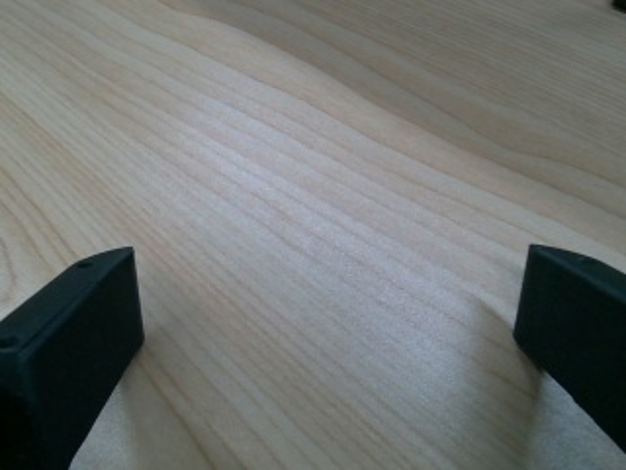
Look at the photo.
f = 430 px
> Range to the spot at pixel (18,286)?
~11.1 cm
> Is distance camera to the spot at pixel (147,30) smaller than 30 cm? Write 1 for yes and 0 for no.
1
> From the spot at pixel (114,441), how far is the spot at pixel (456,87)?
~15.6 cm
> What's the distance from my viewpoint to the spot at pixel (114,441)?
~9.5 cm
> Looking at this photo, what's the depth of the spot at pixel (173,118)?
~14.4 cm
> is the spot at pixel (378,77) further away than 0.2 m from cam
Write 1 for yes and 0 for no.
0
